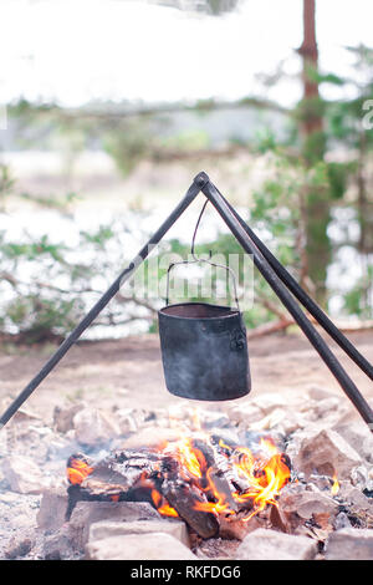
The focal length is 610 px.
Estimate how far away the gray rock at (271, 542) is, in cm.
258.4
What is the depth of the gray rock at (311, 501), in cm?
306.8
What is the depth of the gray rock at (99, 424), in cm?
428.9
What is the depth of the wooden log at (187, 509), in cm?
290.2
